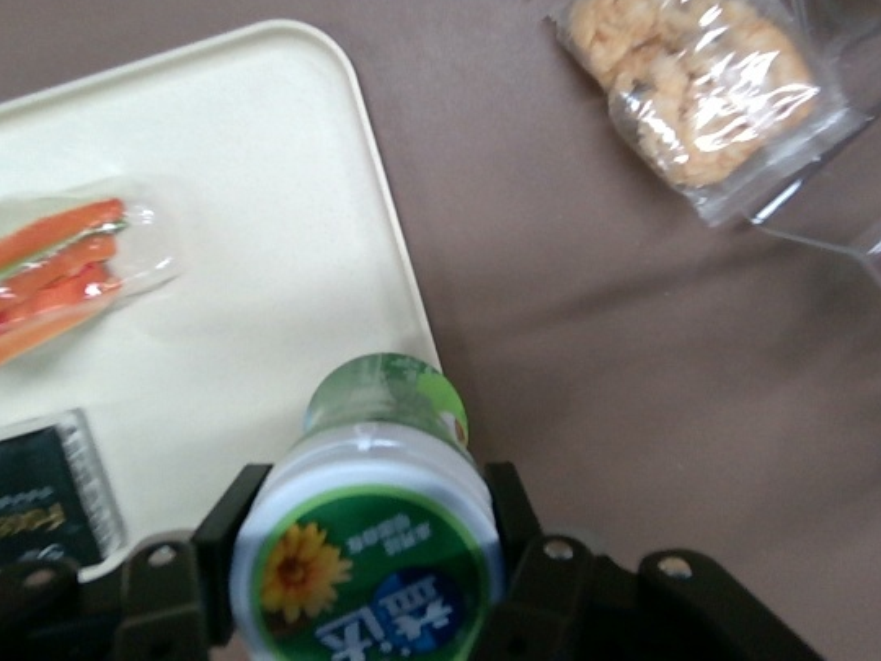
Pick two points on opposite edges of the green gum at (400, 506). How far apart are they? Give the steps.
Physical span ≈ 4.6 cm
Edge pixels: (252, 506), (491, 506)
Span in pixels = 491 − 252 = 239 px
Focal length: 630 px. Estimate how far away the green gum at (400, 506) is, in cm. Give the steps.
Depth = focal length × physical span / span in pixels = 630 × 4.6 / 239 = 12.1 cm
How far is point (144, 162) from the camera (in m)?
0.29
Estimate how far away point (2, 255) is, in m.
0.24
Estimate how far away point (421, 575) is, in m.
0.12
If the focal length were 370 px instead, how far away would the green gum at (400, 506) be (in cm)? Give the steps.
Depth = focal length × physical span / span in pixels = 370 × 4.6 / 239 = 7.1 cm
